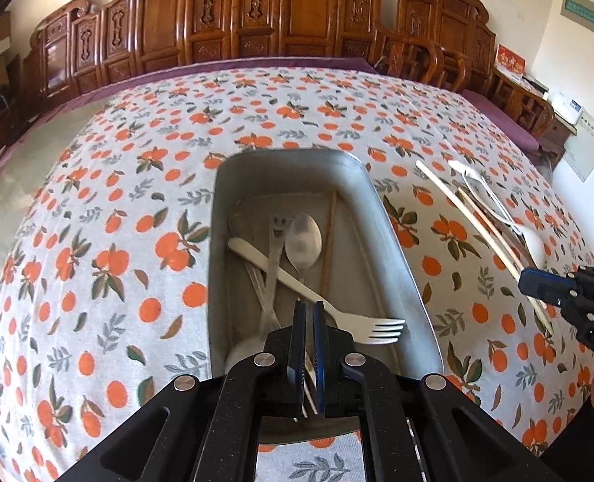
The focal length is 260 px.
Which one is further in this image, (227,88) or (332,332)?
(227,88)

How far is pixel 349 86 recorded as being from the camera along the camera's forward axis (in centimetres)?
47.3

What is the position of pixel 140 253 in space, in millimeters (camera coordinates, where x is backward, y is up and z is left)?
(-206, -11, 144)

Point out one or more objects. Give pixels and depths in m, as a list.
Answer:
- smiley-handled metal utensil (277, 228): 0.227 m
- grey metal bin (398, 262): 0.161 m
- white plastic fork (352, 323): 0.173 m
- metal spoon (305, 239): 0.203 m
- chopstick (329, 245): 0.220 m

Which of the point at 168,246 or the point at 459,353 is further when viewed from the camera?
the point at 168,246

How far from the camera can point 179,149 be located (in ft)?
0.99

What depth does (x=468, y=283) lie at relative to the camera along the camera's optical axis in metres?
0.21

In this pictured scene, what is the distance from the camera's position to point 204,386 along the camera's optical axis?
0.225 ft

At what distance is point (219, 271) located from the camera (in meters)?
0.17

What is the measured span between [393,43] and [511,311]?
3.659ft

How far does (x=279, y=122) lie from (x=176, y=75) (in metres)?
0.85

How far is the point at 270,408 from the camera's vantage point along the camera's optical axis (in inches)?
2.55

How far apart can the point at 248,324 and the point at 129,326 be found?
10.0 centimetres

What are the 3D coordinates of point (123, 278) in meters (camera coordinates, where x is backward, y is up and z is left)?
(-0.190, -0.032, 0.154)

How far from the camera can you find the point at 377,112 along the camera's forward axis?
1.310ft

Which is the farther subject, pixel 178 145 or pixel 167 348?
pixel 178 145

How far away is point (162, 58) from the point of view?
884 mm

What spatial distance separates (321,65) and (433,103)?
616 millimetres
